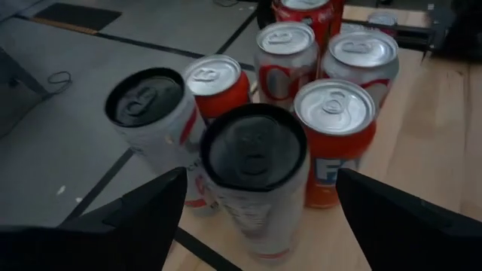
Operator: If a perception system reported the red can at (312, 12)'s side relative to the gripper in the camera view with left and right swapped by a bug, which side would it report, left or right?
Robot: Left.
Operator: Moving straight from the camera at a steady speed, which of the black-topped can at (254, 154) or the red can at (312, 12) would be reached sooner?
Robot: The black-topped can.
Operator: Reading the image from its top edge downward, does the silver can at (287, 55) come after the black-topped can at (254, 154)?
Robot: No.
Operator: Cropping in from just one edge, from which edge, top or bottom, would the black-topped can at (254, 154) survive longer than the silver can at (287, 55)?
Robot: Top.
